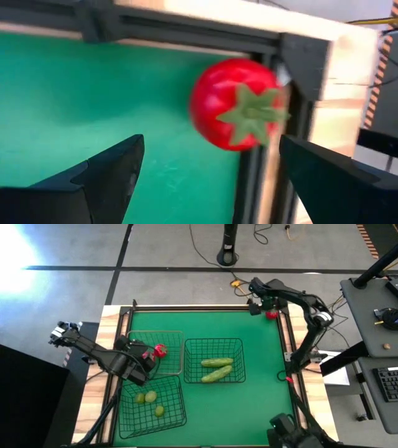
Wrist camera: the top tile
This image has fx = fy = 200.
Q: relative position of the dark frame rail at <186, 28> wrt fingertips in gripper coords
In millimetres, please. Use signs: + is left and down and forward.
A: +21, -62, +94
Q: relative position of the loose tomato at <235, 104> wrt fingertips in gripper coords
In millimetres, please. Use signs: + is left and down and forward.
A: -16, -10, +42
